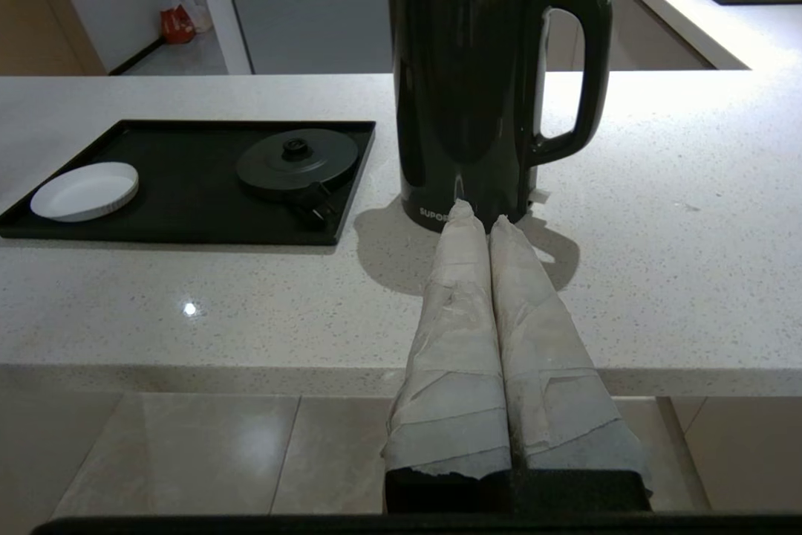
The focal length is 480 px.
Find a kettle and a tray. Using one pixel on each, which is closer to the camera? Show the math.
Kettle: pixel (481, 112), depth ≈ 38.6 cm
Tray: pixel (183, 193), depth ≈ 52.8 cm
Compare the depths: 38.6 < 52.8
Answer: kettle
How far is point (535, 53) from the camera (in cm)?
37.0
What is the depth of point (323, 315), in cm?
39.3
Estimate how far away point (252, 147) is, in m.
0.566
